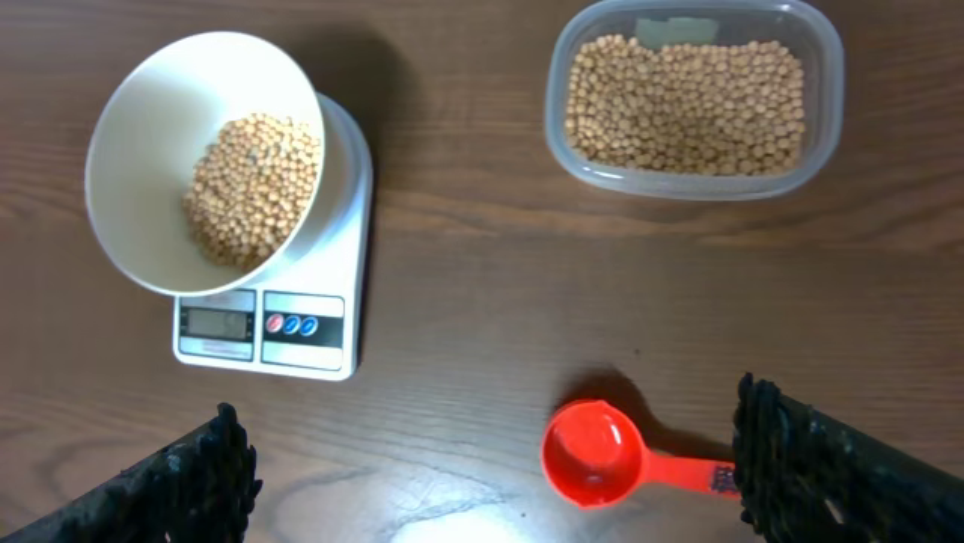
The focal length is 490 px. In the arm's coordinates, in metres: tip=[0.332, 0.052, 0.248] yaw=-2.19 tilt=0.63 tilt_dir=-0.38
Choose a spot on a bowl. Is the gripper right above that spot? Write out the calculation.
Bowl: at (785, 21)
Spot straight below the gripper: (542, 382)
Error right in the image ≈ 0.149 m
Error up in the image ≈ 0.209 m
Image right, in the arm's axes = (cos(yaw), sin(yaw)) = (cos(-2.19), sin(-2.19)) = (-0.580, -0.814)
Image up, in the arm's axes = (-sin(yaw), cos(yaw)) = (0.814, -0.580)
Move = error right × image right + error up × image up = 0.149 × (-0.580, -0.814) + 0.209 × (0.814, -0.580) = (0.084, -0.243) m
Target = tip + move = (0.332, 0.052) + (0.084, -0.243) = (0.416, -0.191) m
Length of the move = √(0.084² + (-0.243)²) = 0.257 m
Lined up (within 0.02 m)? 0.257 ≥ 0.02, so no
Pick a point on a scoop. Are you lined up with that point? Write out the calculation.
Scoop: at (600, 460)
Spot straight below the gripper: (542, 382)
Error right in the image ≈ 0.038 m
Error up in the image ≈ -0.050 m
Image right, in the arm's axes = (cos(yaw), sin(yaw)) = (cos(-2.19), sin(-2.19)) = (-0.580, -0.814)
Image up, in the arm's axes = (-sin(yaw), cos(yaw)) = (0.814, -0.580)
Move = error right × image right + error up × image up = 0.038 × (-0.580, -0.814) + (-0.050) × (0.814, -0.580) = (-0.063, -0.002) m
Target = tip + move = (0.332, 0.052) + (-0.063, -0.002) = (0.269, 0.050) m
Length of the move = √((-0.063)² + (-0.002)²) = 0.063 m
Lined up (within 0.02 m)? 0.063 ≥ 0.02, so no
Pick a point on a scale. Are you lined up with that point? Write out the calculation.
Scale: at (273, 326)
Spot straight below the gripper: (542, 382)
Error right in the image ≈ -0.200 m
Error up in the image ≈ 0.039 m
Image right, in the arm's axes = (cos(yaw), sin(yaw)) = (cos(-2.19), sin(-2.19)) = (-0.580, -0.814)
Image up, in the arm's axes = (-sin(yaw), cos(yaw)) = (0.814, -0.580)
Move = error right × image right + error up × image up = -0.200 × (-0.580, -0.814) + 0.039 × (0.814, -0.580) = (0.148, 0.140) m
Target = tip + move = (0.332, 0.052) + (0.148, 0.140) = (0.480, 0.192) m
Length of the move = √(0.148² + 0.140²) = 0.204 m
Lined up (within 0.02 m)? 0.204 ≥ 0.02, so no
